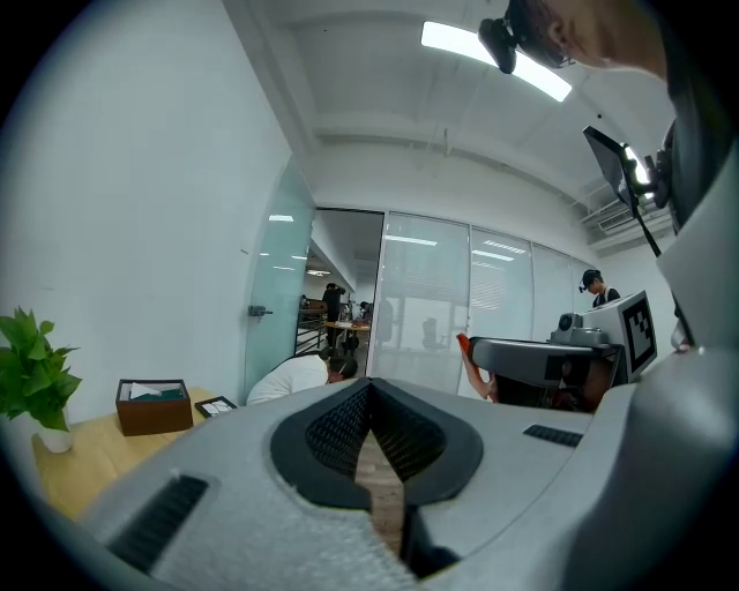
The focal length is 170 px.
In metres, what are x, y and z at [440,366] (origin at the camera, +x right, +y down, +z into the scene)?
(0.810, 0.851, 1.854)

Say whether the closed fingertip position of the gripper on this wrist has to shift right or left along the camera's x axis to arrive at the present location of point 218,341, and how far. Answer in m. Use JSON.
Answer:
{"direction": "left", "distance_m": 0.966}

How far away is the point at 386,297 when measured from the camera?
1925 millimetres

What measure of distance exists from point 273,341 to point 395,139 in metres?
2.924

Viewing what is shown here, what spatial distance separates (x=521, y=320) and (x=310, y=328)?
3.784 metres

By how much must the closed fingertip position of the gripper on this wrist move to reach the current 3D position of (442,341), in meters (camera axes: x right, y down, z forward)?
(0.821, 0.498, 1.771)

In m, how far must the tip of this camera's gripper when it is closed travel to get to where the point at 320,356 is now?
1.303

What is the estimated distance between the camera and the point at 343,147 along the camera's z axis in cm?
207.3

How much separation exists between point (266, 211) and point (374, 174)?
153.7cm

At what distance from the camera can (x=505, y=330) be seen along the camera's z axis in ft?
6.185

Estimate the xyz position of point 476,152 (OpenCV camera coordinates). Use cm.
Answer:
(144.0, -191.6, 177.4)

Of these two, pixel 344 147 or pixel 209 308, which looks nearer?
pixel 209 308

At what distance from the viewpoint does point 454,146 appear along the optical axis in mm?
1770

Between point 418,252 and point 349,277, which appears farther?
point 349,277

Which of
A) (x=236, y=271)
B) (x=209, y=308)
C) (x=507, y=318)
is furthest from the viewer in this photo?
(x=507, y=318)

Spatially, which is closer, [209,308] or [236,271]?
[209,308]

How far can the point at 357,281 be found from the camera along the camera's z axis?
138.82 inches

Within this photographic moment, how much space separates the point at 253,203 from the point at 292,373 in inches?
49.35

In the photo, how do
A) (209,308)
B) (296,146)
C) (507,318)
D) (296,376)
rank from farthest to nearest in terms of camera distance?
1. (507,318)
2. (296,146)
3. (296,376)
4. (209,308)

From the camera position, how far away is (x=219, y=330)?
0.886 metres

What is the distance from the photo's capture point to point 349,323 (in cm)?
346.5

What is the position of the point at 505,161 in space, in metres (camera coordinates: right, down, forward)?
(1.901, -1.874, 1.736)

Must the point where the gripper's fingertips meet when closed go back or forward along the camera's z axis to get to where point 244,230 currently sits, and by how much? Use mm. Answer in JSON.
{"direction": "forward", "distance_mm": 892}

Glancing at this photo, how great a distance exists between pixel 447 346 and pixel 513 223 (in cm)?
202.6

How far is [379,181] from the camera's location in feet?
6.684

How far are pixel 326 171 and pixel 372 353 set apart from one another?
241.0 cm

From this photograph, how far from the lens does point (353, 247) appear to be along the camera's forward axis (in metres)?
3.269
